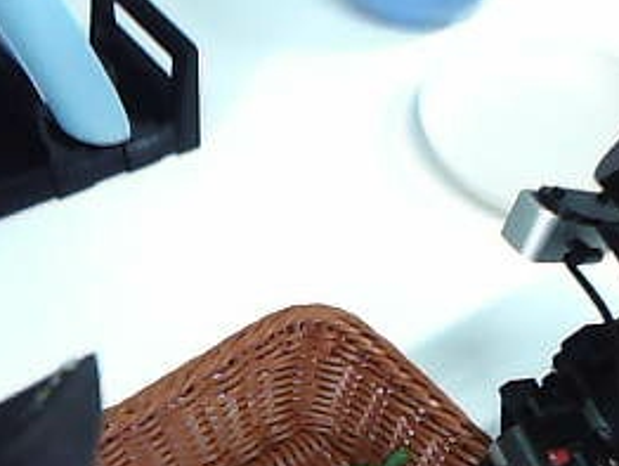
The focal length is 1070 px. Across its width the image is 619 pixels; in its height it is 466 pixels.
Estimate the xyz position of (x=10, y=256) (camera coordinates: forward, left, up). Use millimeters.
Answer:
(639, 166, -12)

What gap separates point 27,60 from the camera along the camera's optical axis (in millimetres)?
583

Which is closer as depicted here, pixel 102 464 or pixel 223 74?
pixel 102 464

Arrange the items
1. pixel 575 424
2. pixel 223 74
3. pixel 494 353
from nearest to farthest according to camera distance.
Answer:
pixel 575 424, pixel 494 353, pixel 223 74

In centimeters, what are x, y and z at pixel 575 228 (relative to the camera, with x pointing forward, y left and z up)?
(41.9, -10.5, 0.1)

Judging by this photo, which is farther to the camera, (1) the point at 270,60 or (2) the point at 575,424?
(1) the point at 270,60

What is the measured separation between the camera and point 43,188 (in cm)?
66.5

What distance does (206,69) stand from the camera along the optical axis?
77.4 centimetres

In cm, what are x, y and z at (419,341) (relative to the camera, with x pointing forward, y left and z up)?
(61.1, -6.2, -6.2)

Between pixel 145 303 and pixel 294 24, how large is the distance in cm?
29.3

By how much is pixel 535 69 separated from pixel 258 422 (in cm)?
38.9

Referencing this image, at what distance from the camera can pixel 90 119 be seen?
0.63m

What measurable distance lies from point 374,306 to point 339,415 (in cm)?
10.4

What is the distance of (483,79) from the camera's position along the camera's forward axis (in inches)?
30.61

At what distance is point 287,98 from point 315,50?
2.50 inches

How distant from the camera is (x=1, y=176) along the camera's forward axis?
65.6 centimetres

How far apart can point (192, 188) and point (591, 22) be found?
383mm

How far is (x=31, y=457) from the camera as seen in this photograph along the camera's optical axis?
0.386 ft

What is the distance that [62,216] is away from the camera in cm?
66.3

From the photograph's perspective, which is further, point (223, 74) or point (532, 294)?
point (223, 74)

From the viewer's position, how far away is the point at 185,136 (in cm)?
70.0

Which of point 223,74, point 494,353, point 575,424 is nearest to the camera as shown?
point 575,424

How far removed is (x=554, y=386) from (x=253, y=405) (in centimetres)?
15.4
